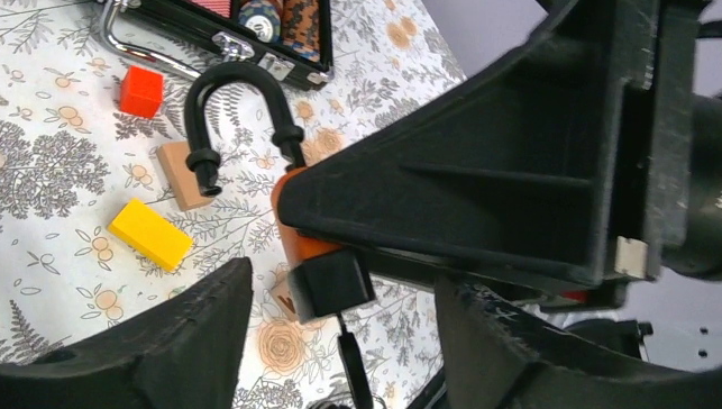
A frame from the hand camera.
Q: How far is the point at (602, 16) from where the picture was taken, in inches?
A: About 5.1 in from the camera.
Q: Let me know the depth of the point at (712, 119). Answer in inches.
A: Its depth is about 5.5 in.
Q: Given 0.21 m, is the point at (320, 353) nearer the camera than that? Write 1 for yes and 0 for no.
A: 0
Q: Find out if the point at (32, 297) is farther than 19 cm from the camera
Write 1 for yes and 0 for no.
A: 1
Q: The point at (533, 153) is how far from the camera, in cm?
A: 13.0 cm or so.
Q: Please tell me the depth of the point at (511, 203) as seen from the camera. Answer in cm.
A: 12.6 cm or so.
